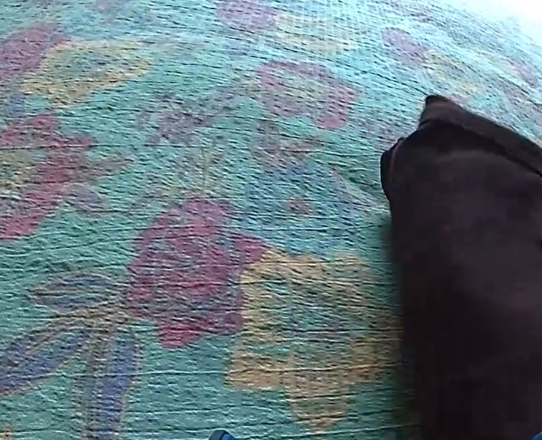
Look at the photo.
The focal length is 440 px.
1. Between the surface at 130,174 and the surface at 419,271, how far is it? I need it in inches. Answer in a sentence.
Taking depth into account, the surface at 419,271 and the surface at 130,174 are 5.1 inches apart.
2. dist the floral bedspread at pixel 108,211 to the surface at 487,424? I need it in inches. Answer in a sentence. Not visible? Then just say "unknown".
The floral bedspread at pixel 108,211 and the surface at 487,424 are 6.5 inches apart.
